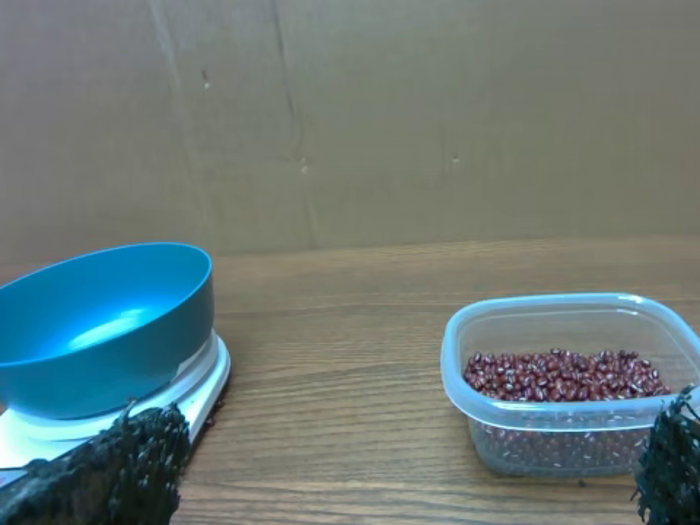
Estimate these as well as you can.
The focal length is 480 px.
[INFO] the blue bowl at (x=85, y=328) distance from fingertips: 0.414 metres
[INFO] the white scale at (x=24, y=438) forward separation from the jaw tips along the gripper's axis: 0.169 metres
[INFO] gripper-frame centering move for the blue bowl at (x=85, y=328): 0.285 metres to the left, then 0.146 metres down
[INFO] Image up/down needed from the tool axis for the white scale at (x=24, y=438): down
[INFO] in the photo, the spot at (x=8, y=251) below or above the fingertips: above
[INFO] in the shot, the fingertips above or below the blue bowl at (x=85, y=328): below
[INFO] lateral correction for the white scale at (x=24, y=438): left
